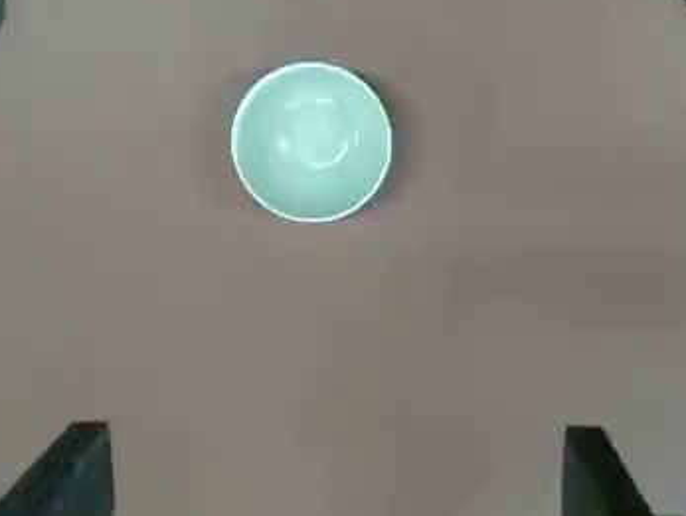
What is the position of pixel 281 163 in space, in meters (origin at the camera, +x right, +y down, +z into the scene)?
(-0.049, -0.077, 0.619)

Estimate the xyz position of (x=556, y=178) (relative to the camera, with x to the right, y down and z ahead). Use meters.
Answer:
(0.177, -0.066, 0.623)

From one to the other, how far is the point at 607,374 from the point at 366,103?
1.020ft

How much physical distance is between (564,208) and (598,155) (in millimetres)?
52

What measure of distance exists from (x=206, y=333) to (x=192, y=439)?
98 millimetres

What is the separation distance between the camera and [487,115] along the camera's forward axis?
0.615 meters

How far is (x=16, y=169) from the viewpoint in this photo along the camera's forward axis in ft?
2.127

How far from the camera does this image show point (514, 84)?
608mm

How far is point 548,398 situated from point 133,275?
37.0 centimetres

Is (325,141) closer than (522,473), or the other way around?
(325,141)

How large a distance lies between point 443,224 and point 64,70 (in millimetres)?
337

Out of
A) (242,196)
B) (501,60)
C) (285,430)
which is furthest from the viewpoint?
(285,430)

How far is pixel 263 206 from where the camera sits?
0.603 metres

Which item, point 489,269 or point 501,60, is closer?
point 501,60

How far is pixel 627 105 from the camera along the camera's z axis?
1.986ft

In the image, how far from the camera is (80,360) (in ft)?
2.241

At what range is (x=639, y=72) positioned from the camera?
1.964 ft

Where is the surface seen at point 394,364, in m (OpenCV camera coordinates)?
(0.045, 0.090, 0.667)

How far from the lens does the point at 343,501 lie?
2.289ft

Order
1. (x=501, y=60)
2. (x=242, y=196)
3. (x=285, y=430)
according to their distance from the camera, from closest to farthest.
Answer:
(x=501, y=60), (x=242, y=196), (x=285, y=430)

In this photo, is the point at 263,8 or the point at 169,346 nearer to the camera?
the point at 263,8

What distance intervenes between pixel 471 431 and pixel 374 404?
88 mm

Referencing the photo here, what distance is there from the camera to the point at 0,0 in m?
0.617
